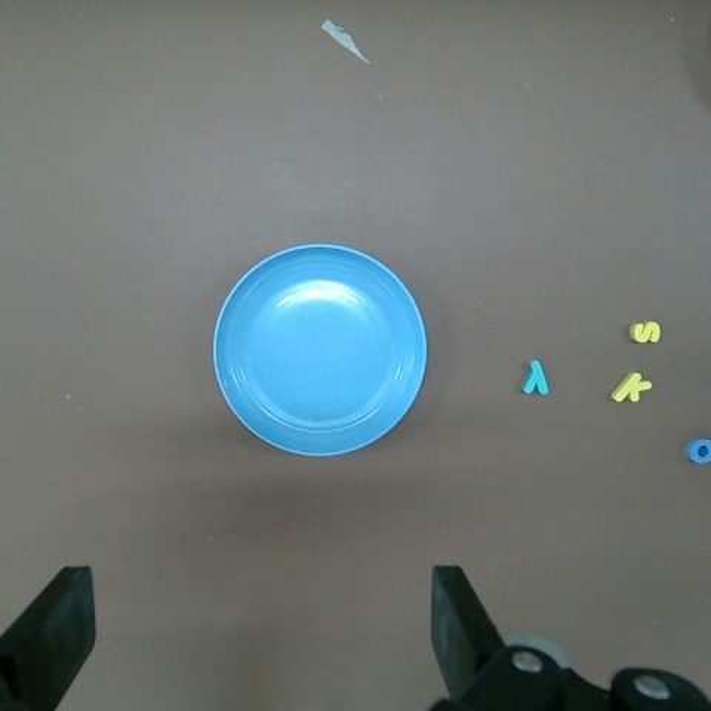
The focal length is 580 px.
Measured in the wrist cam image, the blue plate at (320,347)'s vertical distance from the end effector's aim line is 4.2 cm up.
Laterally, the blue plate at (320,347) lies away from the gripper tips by 2.9 cm to the right.
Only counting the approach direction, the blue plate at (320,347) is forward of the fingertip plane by 39.1 cm.
